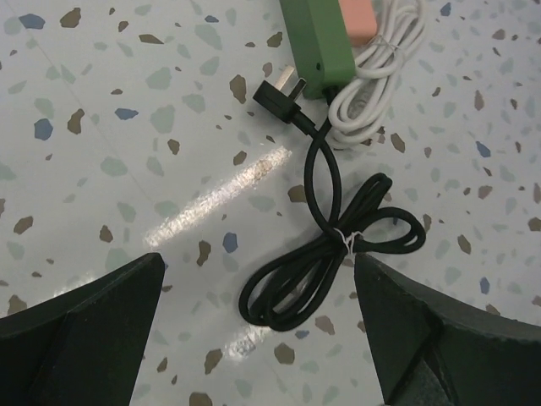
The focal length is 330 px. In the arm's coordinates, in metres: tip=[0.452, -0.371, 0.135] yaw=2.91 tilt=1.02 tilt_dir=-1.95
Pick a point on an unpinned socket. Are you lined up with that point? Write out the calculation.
Unpinned socket: pixel (310, 41)
Going straight down, the gripper lands at: (229, 259)
Gap right in the image ≈ 0.055 m
Gap up in the image ≈ 0.168 m
Image right, in the arm's axes = (cos(yaw), sin(yaw)) = (cos(2.91), sin(2.91)) = (-0.973, 0.230)
Image up, in the arm's axes = (-sin(yaw), cos(yaw)) = (-0.230, -0.973)
Move = gap right × image right + gap up × image up = 0.055 × (-0.973, 0.230) + 0.168 × (-0.230, -0.973) = (-0.092, -0.151) m
New position = tip + move = (0.452, -0.371) + (-0.092, -0.151) = (0.360, -0.522) m
Distance to move = √((-0.092)² + (-0.151)²) = 0.177 m
Lined up (within 0.02 m)? 0.177 ≥ 0.02, so no
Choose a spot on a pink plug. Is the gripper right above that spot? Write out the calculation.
Pink plug: pixel (355, 19)
Going straight down, the gripper lands at: (229, 259)
Gap right in the image ≈ 0.099 m
Gap up in the image ≈ 0.203 m
Image right, in the arm's axes = (cos(yaw), sin(yaw)) = (cos(2.91), sin(2.91)) = (-0.973, 0.230)
Image up, in the arm's axes = (-sin(yaw), cos(yaw)) = (-0.230, -0.973)
Move = gap right × image right + gap up × image up = 0.099 × (-0.973, 0.230) + 0.203 × (-0.230, -0.973) = (-0.143, -0.175) m
New position = tip + move = (0.452, -0.371) + (-0.143, -0.175) = (0.309, -0.546) m
Distance to move = √((-0.143)² + (-0.175)²) = 0.226 m
Lined up (within 0.02 m)? 0.226 ≥ 0.02, so no
